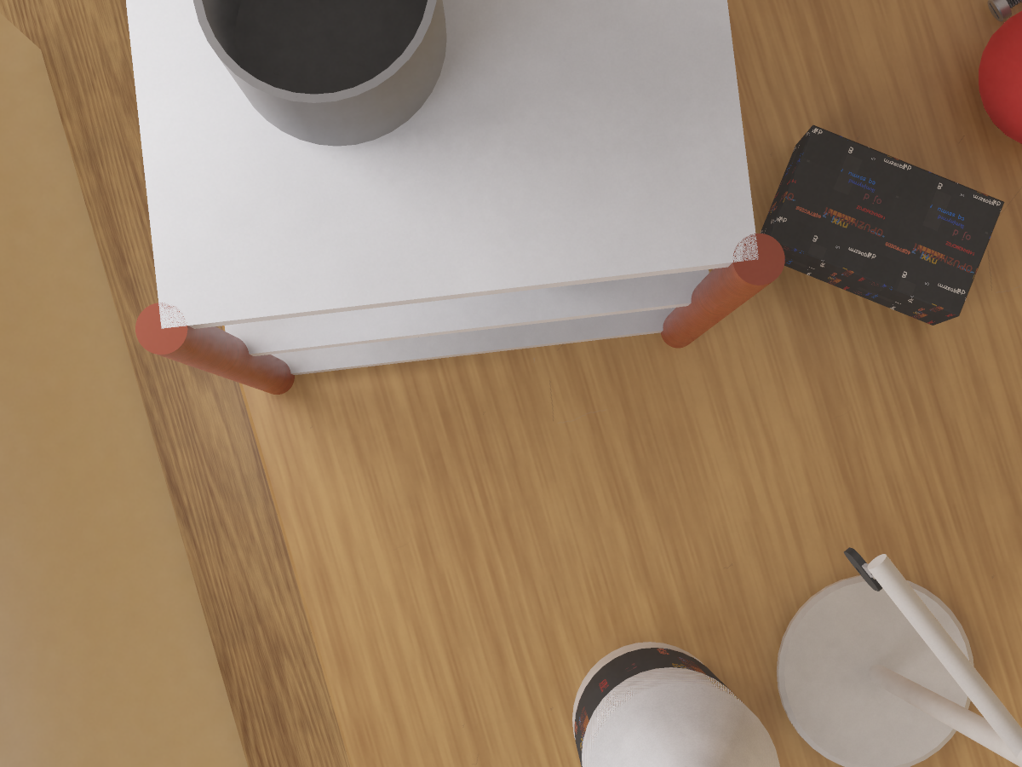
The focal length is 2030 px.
the box at column 881, row 227 z distance from camera: 110 centimeters
the key at column 862, row 568 z distance from camera: 84 centimeters
point column 585, row 698 z distance from camera: 108 centimeters
point column 129, row 332 z distance from camera: 205 centimeters
